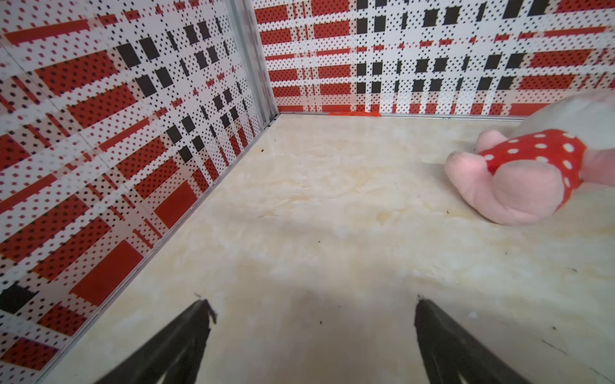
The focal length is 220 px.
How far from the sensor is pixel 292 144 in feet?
1.268

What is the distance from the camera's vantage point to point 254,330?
0.184 meters

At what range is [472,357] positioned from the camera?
2.43 inches

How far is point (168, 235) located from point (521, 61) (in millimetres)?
629

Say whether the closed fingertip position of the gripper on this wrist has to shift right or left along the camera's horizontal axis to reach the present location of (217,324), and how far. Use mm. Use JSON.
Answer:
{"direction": "left", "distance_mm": 82}

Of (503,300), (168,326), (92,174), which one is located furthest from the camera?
(92,174)

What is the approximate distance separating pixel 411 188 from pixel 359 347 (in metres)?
0.183

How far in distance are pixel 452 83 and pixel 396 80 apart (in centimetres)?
10.0

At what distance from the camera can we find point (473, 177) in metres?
0.215

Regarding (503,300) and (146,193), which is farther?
(146,193)

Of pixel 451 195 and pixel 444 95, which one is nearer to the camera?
pixel 451 195

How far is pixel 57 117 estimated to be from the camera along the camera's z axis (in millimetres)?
217

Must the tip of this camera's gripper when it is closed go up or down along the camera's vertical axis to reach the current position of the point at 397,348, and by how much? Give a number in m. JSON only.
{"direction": "down", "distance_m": 0.061}

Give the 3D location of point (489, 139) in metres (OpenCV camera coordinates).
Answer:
(0.215, -0.057, 0.262)

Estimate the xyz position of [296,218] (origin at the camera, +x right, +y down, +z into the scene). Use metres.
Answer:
(-0.019, 0.032, 0.266)

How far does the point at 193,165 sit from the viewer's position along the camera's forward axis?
0.374m

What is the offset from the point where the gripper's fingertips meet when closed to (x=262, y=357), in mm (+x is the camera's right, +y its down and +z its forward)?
(-38, 72, 76)

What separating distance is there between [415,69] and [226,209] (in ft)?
1.334

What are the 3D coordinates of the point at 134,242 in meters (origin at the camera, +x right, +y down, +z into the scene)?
(-0.246, 0.068, 0.300)

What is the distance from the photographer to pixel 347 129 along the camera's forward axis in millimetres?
400

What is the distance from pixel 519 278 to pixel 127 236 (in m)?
0.438

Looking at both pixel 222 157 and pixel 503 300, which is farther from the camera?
pixel 222 157

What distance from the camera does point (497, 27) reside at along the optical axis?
0.338 m

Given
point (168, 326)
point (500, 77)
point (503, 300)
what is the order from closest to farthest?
point (168, 326) < point (503, 300) < point (500, 77)

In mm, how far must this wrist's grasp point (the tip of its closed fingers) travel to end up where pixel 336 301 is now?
109

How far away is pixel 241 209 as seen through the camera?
290 mm

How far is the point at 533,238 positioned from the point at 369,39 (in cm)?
37.2
